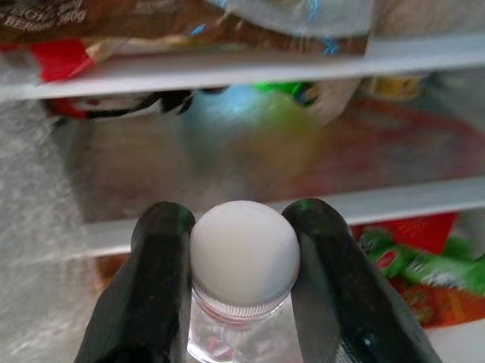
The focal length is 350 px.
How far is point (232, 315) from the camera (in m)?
0.080
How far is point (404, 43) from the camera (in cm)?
21.3
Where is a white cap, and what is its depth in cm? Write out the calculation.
Location: (244, 246)
Endpoints: (245, 201), (245, 318)
Span in pixels = 318 - 201 = 117 px
True span: about 2.8 cm
Distance = focal length * true span / span in pixels = 350 * 2.8 / 117 = 8.4 cm
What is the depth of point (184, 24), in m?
0.181
